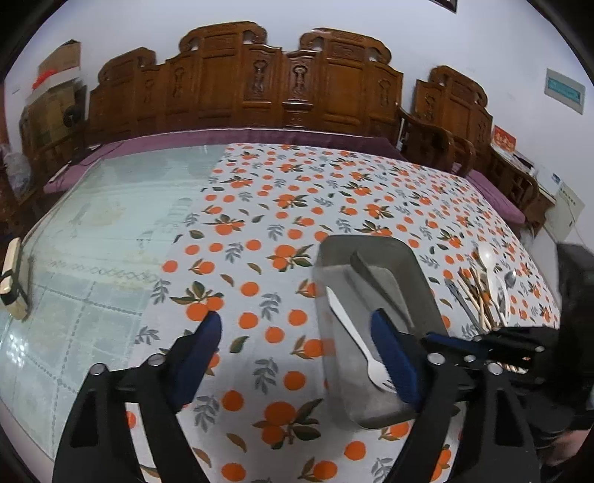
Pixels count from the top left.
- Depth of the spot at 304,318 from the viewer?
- Approximately 0.247 m
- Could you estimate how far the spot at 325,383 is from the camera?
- Approximately 0.196 m
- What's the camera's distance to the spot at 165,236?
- Approximately 0.319 m
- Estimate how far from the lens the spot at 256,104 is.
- Approximately 1.042 m
